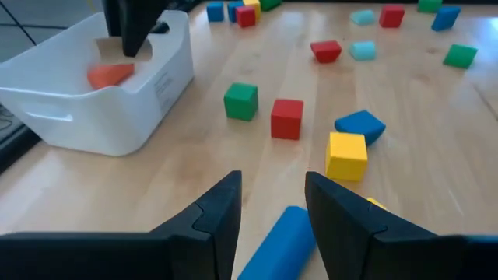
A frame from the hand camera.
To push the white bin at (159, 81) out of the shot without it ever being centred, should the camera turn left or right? right
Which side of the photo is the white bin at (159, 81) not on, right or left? right
